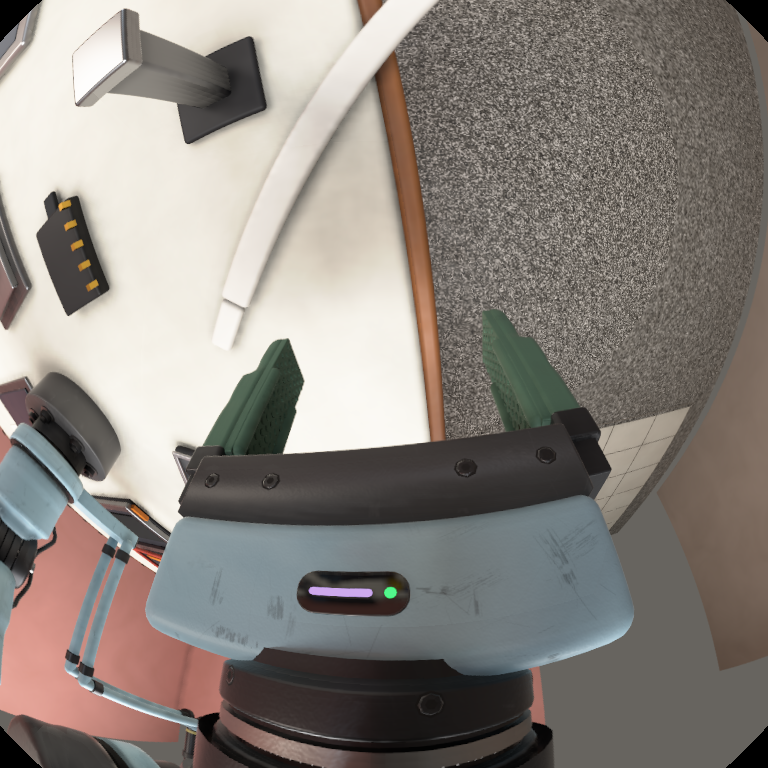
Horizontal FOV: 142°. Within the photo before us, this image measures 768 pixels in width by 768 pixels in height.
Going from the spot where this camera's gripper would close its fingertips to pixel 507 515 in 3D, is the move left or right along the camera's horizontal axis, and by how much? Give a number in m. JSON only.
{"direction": "right", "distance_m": 0.021}

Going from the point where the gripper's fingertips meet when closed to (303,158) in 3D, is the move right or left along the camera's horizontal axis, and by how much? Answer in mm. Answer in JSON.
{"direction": "left", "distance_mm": 44}

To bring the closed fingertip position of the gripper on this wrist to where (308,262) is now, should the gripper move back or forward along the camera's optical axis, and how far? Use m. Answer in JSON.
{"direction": "forward", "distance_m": 0.022}

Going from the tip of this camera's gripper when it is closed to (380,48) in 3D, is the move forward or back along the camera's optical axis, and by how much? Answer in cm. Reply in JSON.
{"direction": "back", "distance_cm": 6.2}

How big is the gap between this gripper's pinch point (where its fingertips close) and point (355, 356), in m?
0.066

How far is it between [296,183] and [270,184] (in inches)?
0.59

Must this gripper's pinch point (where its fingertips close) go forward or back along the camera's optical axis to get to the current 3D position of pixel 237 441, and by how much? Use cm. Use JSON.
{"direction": "back", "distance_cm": 5.9}

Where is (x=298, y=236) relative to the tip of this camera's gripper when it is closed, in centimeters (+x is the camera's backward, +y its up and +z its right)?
(-1.2, 6.9, -5.2)

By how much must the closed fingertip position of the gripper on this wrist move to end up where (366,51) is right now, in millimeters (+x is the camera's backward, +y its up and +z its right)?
(61, 150, -10)

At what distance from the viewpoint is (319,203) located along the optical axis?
15.2cm

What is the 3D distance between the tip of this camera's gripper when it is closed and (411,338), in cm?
5.8

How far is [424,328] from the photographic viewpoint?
0.201 m

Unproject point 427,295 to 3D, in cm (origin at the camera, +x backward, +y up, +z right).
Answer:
(-18.6, 5.5, 2.7)

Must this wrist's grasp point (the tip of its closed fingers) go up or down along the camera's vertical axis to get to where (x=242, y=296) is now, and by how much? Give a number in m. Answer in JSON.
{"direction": "up", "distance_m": 0.038}

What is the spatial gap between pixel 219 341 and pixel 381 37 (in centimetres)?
21.8

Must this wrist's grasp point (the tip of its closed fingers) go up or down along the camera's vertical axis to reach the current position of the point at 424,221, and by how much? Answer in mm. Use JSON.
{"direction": "up", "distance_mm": 75}

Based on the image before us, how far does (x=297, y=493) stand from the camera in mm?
62

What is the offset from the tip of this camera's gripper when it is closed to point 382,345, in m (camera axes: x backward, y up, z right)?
(-0.057, 0.008, -0.003)

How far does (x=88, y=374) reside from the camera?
0.229 m
